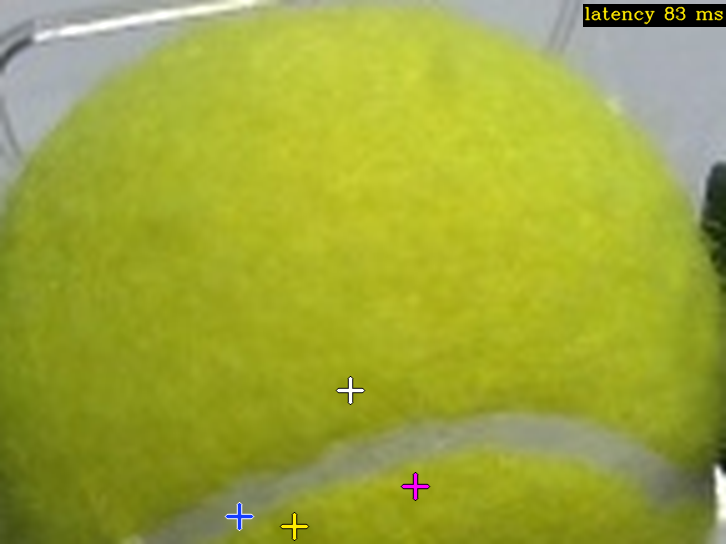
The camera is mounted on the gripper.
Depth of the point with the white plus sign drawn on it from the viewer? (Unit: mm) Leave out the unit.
78
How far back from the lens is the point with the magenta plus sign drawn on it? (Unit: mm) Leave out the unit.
78
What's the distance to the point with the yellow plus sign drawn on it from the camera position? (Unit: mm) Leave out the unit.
78
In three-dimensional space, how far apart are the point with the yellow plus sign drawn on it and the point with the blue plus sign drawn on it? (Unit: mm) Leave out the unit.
4
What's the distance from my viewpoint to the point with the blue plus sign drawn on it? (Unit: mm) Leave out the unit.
79
